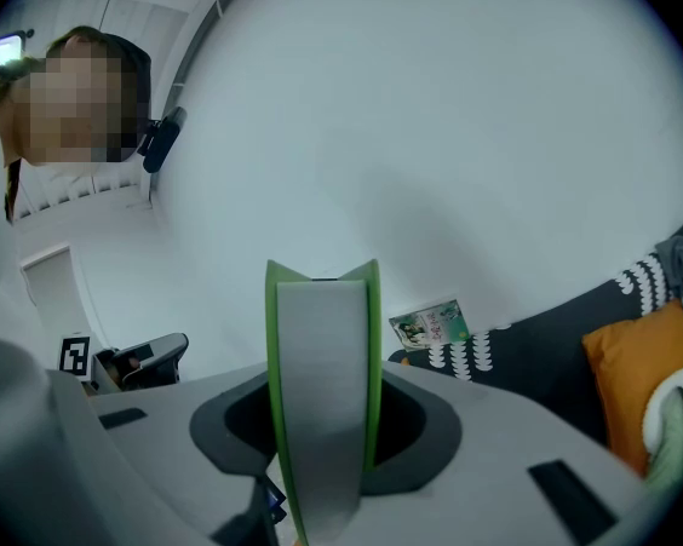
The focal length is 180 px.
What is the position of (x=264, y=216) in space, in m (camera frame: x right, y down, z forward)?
(-0.316, -0.238, 0.698)

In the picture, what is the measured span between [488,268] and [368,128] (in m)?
0.474

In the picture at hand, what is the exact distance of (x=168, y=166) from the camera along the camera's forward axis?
103.7 cm

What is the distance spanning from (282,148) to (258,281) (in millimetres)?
611

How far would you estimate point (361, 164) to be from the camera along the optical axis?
46.2 centimetres

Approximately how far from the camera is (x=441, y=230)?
16.89 inches

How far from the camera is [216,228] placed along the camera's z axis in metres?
0.902

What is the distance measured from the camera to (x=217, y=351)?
1.520 metres

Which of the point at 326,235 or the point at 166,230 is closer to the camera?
the point at 326,235

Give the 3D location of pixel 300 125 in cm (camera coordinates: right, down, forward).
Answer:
(-12.4, -48.7, 49.3)

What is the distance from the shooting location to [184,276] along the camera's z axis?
4.796ft

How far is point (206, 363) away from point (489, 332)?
2121 millimetres

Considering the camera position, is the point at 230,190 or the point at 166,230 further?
the point at 166,230

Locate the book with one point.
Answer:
(320, 404)

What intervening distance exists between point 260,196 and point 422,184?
59.8 centimetres

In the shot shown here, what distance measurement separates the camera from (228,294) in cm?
106.0

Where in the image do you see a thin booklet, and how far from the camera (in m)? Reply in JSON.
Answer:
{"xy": [430, 327], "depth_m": 0.514}

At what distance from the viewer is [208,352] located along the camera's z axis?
57.56 inches

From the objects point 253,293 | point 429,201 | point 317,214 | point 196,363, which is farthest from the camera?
point 196,363
